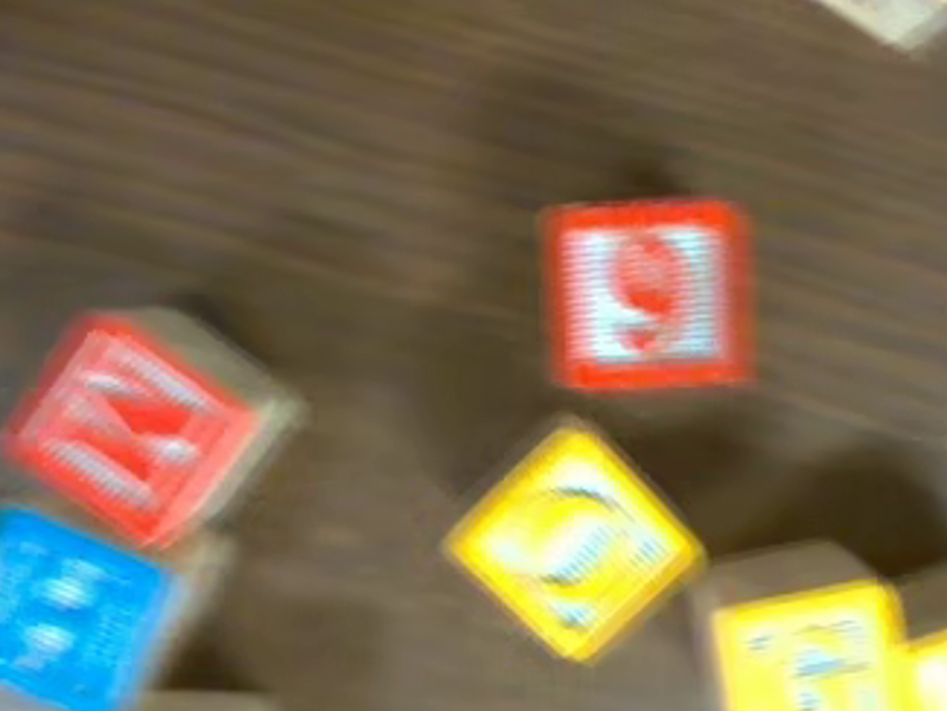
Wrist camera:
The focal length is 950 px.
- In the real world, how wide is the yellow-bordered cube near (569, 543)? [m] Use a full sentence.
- The real width of the yellow-bordered cube near (569, 543) is roughly 0.034 m.
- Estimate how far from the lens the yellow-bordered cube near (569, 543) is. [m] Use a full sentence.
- In camera coordinates, the yellow-bordered cube near (569, 543) has a depth of 0.164 m.
